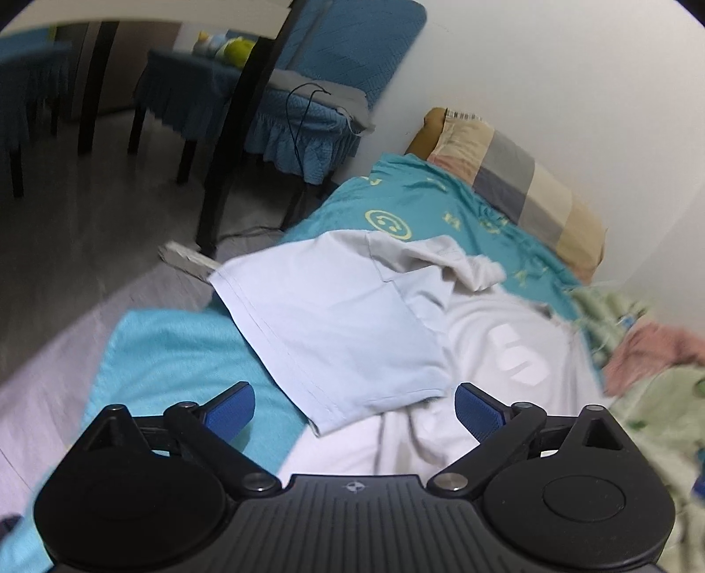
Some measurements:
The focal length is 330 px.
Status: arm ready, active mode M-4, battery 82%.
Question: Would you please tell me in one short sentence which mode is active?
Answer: The active mode is M-4.

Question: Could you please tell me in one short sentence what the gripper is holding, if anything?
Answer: The gripper is open and doesn't appear to be holding anything.

Question: Checking: how far is the spot at (295, 276) from the bed at (176, 348)? Give it in inches. Roughly is fine. Answer in JSON.
Answer: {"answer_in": 5}

Question: Depth of the white t-shirt at (353, 316) from the viewer? Give it in inches. Roughly is fine. Answer in JSON.
Answer: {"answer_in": 11}

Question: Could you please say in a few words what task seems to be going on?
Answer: Folding or handling clothes

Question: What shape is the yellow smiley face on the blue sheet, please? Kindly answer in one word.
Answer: Round

